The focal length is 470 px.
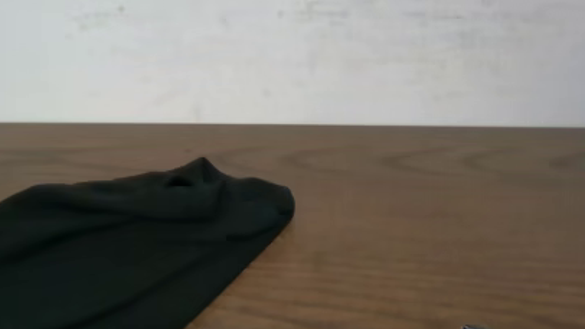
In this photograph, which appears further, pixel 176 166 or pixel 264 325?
pixel 176 166

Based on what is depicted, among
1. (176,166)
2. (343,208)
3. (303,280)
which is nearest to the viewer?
(303,280)

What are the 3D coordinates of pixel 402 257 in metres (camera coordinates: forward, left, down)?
(0.402, -0.090, 0.078)

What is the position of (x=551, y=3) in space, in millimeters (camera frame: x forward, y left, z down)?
(614, -307, -192)

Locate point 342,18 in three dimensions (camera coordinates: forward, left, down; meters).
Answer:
(0.586, -0.058, -0.176)

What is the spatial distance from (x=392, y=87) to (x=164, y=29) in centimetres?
30.1

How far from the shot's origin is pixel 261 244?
0.393 m

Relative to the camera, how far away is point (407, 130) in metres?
0.641

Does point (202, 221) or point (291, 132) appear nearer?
point (202, 221)

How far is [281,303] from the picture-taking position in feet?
1.115

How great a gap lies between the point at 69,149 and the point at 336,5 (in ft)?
1.185

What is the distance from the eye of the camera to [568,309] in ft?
1.195

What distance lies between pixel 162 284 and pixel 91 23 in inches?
14.38

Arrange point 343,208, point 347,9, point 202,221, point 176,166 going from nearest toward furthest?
point 202,221 < point 343,208 < point 176,166 < point 347,9

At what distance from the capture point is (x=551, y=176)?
0.551 metres

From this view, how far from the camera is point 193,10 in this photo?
55.5 centimetres

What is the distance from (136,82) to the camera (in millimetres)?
586

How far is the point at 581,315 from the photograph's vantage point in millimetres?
361

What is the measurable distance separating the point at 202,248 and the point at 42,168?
238 millimetres

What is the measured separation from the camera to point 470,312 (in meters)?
0.352

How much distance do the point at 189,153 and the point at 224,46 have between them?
0.470 feet

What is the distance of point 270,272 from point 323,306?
5.2 centimetres

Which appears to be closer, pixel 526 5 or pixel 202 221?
pixel 202 221
